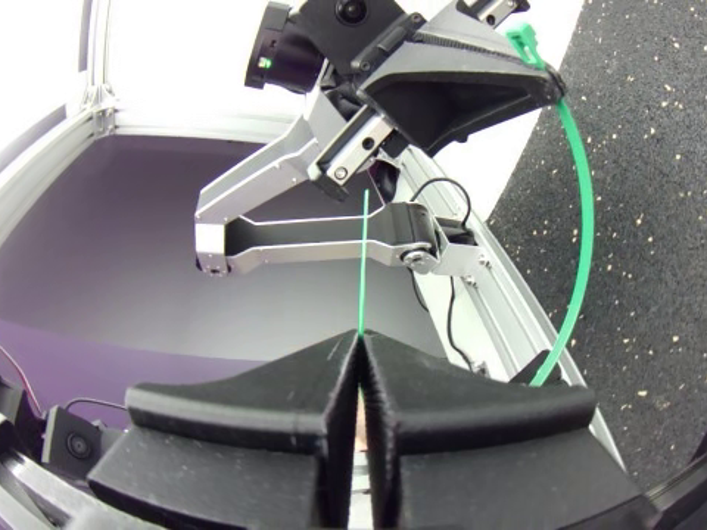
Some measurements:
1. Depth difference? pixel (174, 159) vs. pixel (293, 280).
43.4 cm
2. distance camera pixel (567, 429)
3.7 cm
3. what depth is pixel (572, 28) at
28.5 cm
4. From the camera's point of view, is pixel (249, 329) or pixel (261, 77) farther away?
Pixel (249, 329)
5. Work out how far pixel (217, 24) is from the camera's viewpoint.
51.8 cm
